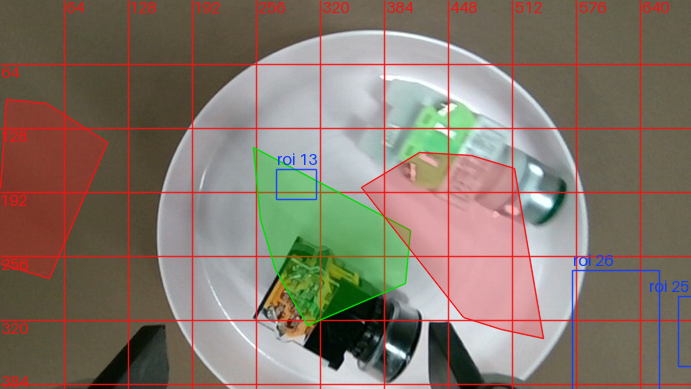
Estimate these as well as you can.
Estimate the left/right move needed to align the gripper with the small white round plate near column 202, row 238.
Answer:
Left 1.8 in.
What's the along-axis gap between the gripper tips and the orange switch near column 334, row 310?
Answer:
0.8 in.
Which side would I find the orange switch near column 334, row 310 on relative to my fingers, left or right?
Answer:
Right.
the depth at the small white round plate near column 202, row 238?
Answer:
8.2 in.
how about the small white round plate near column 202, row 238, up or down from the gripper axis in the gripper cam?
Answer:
Up.
